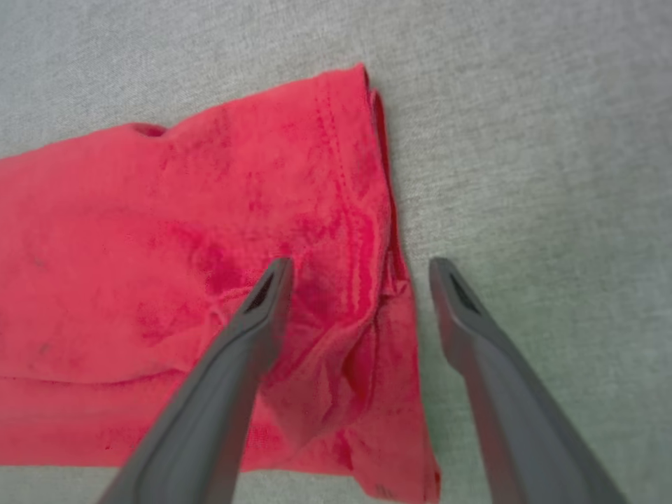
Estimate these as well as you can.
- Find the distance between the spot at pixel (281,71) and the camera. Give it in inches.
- Approximately 5.2 in
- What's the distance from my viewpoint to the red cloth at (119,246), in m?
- Approximately 0.141 m
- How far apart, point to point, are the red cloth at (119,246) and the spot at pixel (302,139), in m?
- Approximately 0.087 m
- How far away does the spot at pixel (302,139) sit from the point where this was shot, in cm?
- Approximately 11.7 cm
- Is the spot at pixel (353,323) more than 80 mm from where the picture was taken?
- Yep
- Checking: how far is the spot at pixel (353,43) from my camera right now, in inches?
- Approximately 4.9 in
